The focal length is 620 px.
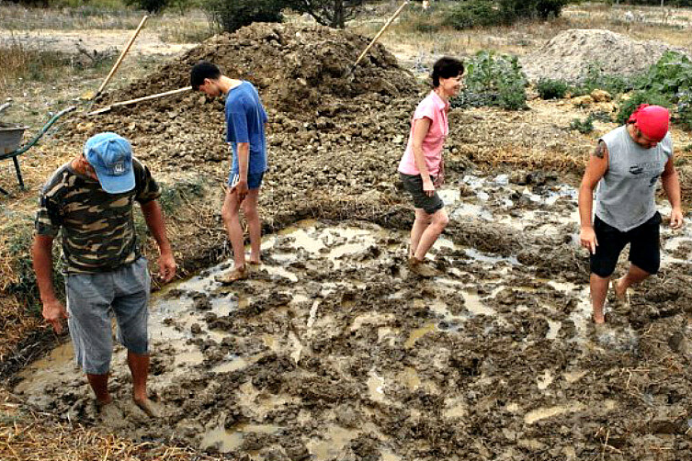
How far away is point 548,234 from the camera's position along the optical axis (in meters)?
6.43

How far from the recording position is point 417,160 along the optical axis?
489 cm

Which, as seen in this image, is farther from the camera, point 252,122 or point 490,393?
point 252,122

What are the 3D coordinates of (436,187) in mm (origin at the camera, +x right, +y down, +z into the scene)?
(782, -368, 5362)

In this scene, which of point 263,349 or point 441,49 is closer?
point 263,349

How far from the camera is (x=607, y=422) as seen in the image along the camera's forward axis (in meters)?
3.76

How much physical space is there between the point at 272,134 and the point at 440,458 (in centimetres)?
626

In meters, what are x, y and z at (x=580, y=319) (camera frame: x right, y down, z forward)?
(1.84, 0.70, 4.93)

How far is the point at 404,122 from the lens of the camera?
371 inches

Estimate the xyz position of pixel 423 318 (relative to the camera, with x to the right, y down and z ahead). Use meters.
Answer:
(0.61, 0.70, 4.97)

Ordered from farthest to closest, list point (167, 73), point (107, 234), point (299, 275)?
1. point (167, 73)
2. point (299, 275)
3. point (107, 234)

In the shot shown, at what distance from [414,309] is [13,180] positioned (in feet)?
15.6

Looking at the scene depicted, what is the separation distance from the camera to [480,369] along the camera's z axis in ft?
14.1

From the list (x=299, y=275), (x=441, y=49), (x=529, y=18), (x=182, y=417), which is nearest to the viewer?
(x=182, y=417)

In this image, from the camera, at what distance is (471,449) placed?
3.58 meters

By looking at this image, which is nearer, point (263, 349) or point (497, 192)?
point (263, 349)

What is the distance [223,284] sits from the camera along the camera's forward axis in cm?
549

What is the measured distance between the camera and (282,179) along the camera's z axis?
24.9ft

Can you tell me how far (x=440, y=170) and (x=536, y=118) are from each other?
5.72 metres

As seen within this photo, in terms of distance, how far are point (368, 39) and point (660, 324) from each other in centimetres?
863

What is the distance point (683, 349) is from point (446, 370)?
5.67 ft

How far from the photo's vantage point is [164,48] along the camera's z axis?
18464mm

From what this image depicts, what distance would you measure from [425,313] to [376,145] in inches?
167
